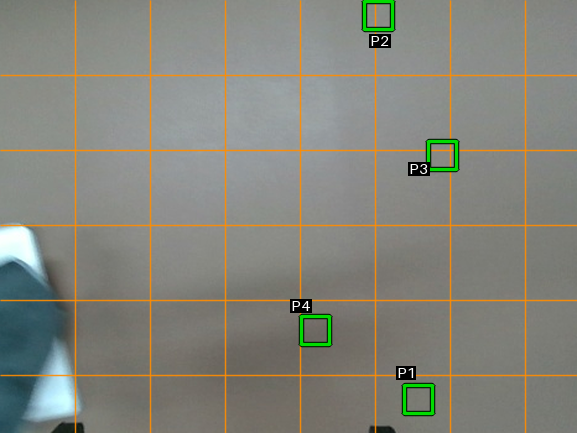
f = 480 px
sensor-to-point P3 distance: 56.8 cm
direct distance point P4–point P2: 36.7 cm
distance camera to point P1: 59.6 cm
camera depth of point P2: 54.9 cm
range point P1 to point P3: 30.1 cm
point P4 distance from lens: 58.0 cm
